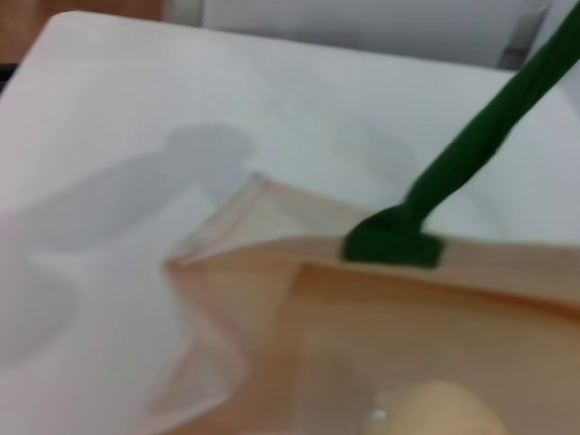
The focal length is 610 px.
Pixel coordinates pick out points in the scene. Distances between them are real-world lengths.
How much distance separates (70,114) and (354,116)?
254 mm

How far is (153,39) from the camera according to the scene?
63.6cm

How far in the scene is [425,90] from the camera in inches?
25.78

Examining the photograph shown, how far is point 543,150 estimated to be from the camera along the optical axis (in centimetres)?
59.4

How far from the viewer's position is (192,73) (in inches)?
23.52

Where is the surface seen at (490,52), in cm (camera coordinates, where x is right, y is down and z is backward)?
(25.2, -20.7, -78.1)

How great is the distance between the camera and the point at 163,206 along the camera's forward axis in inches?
17.69

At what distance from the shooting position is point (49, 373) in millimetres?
335

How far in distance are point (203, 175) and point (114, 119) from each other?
9.8 centimetres

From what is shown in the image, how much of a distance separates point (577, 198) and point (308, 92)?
10.46 inches

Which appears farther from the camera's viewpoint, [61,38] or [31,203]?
[61,38]

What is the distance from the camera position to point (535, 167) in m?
0.570

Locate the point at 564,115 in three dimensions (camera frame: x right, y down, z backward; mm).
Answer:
(289, -107, -653)

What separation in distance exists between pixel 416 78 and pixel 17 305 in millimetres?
472

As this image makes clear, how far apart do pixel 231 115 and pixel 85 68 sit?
141 mm

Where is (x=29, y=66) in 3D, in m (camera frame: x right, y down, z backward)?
(-0.230, -0.133, -0.553)

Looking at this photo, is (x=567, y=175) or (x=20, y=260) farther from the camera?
(x=567, y=175)

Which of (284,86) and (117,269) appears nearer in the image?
(117,269)

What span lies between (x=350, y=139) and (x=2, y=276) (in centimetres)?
31.1

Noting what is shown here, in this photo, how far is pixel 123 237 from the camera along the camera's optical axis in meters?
0.419

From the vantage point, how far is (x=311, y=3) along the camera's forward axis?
70.2cm
